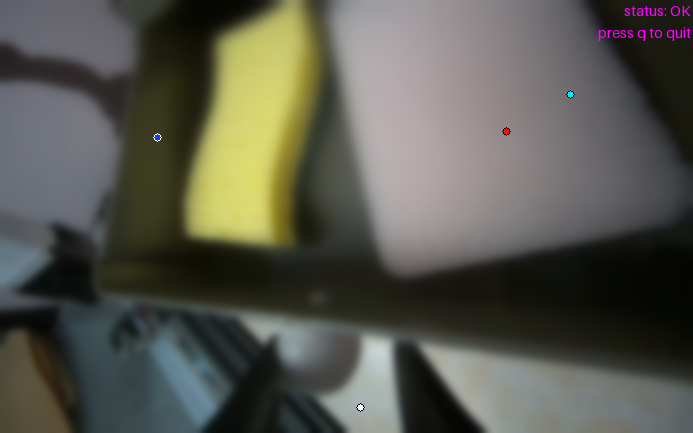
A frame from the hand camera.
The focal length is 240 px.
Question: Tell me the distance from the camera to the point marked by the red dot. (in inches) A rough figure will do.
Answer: 3

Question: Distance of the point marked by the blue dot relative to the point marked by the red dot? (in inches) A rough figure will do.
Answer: 6

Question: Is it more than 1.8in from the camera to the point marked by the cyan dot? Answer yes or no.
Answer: yes

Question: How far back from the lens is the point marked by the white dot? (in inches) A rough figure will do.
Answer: 9

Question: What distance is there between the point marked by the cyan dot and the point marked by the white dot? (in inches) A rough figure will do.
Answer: 11

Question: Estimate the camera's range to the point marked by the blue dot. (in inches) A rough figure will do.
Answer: 5

